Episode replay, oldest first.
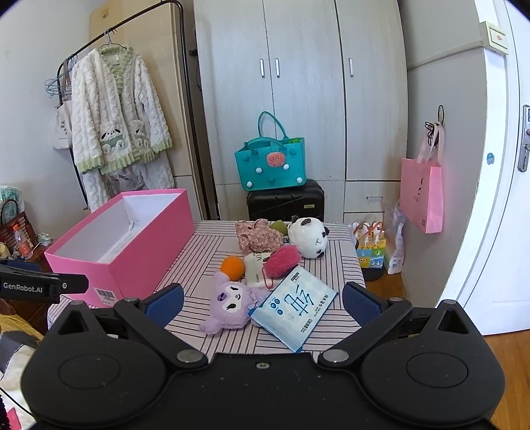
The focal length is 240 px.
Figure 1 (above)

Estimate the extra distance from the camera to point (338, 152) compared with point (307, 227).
72.9 centimeters

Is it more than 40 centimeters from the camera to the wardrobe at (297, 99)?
yes

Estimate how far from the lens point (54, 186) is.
114.6 centimeters

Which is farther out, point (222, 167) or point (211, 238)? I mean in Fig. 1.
point (222, 167)

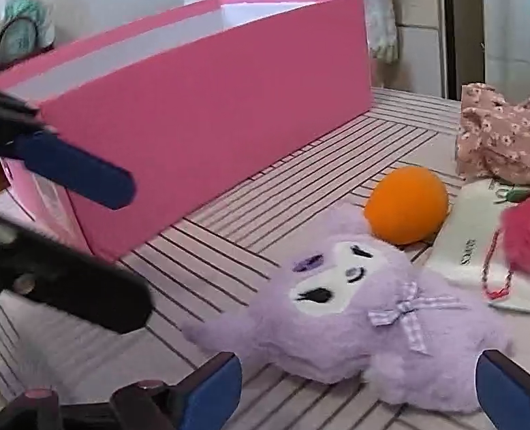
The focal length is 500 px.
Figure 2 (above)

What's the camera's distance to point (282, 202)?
33.4 centimeters

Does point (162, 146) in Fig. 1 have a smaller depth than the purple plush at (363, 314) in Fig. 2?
no

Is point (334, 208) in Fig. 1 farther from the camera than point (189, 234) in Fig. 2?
yes

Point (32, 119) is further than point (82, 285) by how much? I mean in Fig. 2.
7.4 centimeters

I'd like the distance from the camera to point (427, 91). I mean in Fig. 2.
135.9 centimeters

